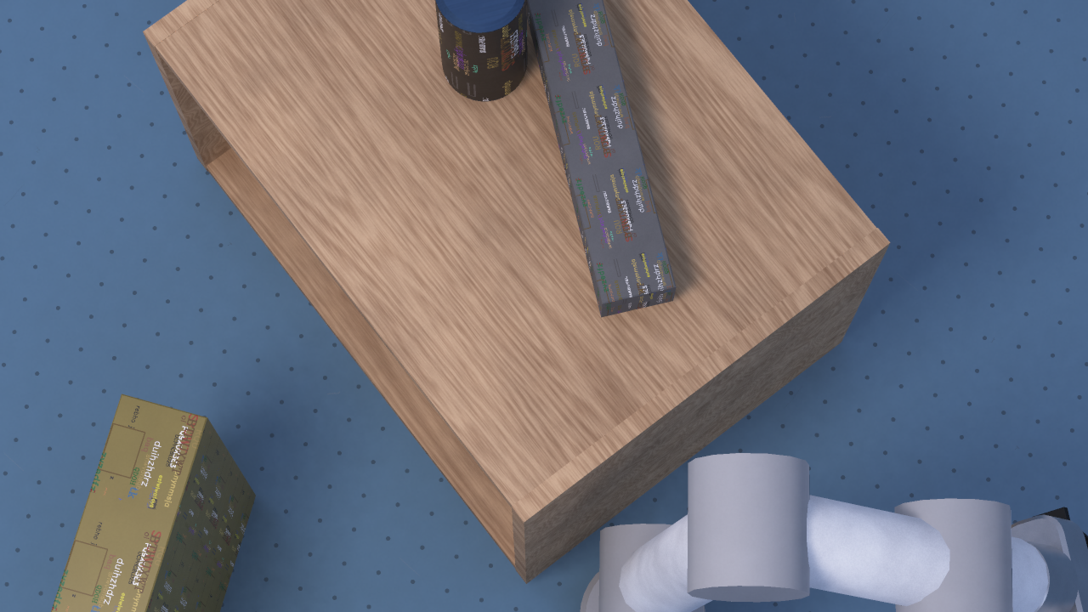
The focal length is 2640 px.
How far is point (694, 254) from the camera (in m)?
1.616
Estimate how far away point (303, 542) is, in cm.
184.7
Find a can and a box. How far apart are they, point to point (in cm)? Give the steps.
Can: pixel (483, 46), depth ≈ 153.6 cm
Box: pixel (601, 155), depth ≈ 159.3 cm
Difference across the image ≈ 9.2 cm
Depth difference = 159.3 - 153.6 = 5.7 cm
Total distance = √(difference across the image² + depth difference²) = √(9.2² + 5.7²) = 10.8 cm
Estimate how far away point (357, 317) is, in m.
1.872
